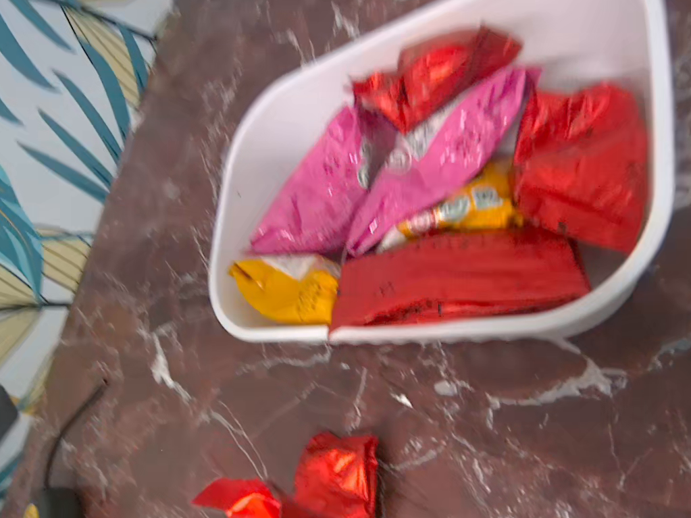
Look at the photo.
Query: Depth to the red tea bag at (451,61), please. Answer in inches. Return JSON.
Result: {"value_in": 8.6}
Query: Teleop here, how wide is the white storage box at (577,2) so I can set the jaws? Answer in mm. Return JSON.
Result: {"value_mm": 168}
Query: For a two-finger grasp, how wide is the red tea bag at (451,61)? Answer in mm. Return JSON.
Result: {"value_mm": 31}
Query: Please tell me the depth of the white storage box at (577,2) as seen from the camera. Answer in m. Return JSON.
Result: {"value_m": 0.209}
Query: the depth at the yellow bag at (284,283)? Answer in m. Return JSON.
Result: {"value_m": 0.281}
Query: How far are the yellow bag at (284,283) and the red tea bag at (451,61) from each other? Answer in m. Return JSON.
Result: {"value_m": 0.142}
